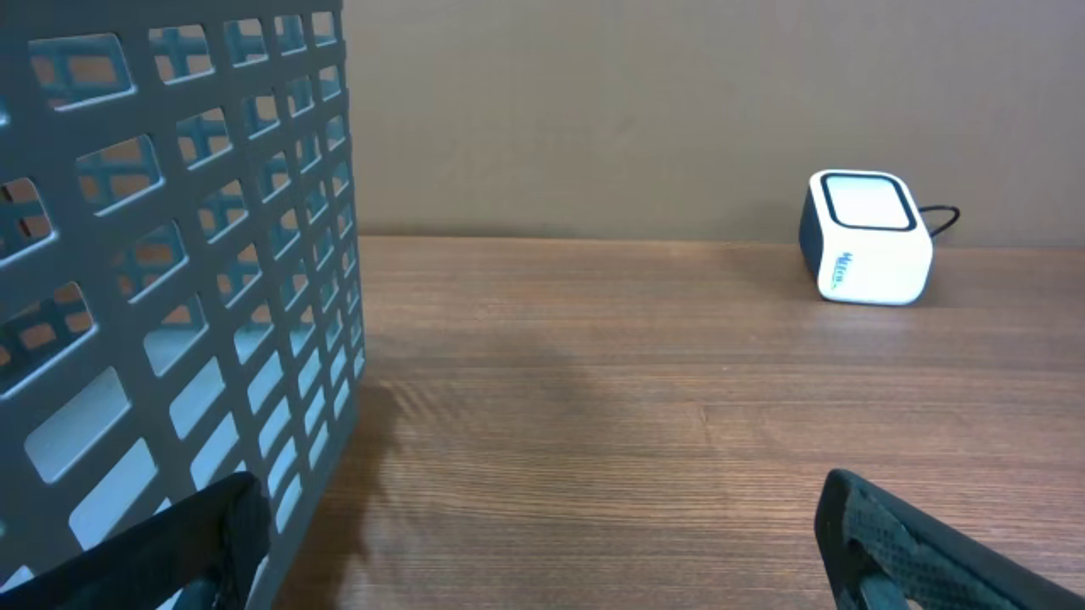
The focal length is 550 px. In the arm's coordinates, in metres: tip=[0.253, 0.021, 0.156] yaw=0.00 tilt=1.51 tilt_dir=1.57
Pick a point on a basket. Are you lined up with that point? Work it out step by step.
Basket: pixel (216, 383)
Spot straight below the gripper: below the image
Error right in the image ≈ -0.107 m
Error up in the image ≈ 0.076 m
Image right, in the arm's axes = (cos(yaw), sin(yaw)) = (cos(0.00), sin(0.00)) = (1.000, 0.000)
Image up, in the arm's axes = (-sin(yaw), cos(yaw)) = (0.000, 1.000)
Move = error right × image right + error up × image up = -0.107 × (1.000, 0.000) + 0.076 × (0.000, 1.000) = (-0.107, 0.076) m
Goal = tip + move = (0.253, 0.021) + (-0.107, 0.076) = (0.146, 0.097) m
Length of the move = √((-0.107)² + 0.076²) = 0.131 m
Lined up (within 0.02 m)? 0.131 ≥ 0.02, so no
